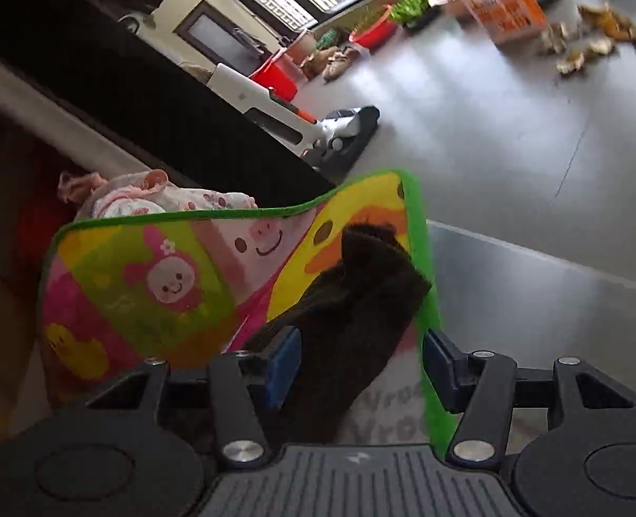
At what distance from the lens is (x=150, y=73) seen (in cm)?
91.6

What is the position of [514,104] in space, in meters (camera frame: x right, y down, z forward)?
(0.541, -0.429, 0.930)

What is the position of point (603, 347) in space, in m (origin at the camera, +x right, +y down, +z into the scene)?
(0.433, 0.143, 0.474)

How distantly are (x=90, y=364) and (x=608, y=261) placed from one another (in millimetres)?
885

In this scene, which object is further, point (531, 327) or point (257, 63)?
point (257, 63)

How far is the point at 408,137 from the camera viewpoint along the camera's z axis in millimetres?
1272

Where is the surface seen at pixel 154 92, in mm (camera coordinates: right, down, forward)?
(-451, -437, 922)

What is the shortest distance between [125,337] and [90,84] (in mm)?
687

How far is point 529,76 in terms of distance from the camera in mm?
928

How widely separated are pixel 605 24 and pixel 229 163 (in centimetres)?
113.3

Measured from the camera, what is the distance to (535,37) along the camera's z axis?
0.978 metres

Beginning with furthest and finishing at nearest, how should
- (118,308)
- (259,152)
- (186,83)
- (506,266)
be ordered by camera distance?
(259,152) > (186,83) > (506,266) > (118,308)

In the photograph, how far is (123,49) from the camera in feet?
2.832

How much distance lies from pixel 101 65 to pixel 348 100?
1331mm

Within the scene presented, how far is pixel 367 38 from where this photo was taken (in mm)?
2009

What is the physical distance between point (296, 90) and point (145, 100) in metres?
1.942

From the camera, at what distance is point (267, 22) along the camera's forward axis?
2993 mm

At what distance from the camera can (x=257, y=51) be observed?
123.19 inches

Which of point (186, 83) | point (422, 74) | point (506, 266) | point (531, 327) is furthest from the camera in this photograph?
point (422, 74)

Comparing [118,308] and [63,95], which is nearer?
[118,308]

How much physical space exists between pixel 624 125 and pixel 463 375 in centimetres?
85.8

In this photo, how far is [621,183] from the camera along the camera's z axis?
0.575 m

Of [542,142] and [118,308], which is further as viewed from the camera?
[542,142]
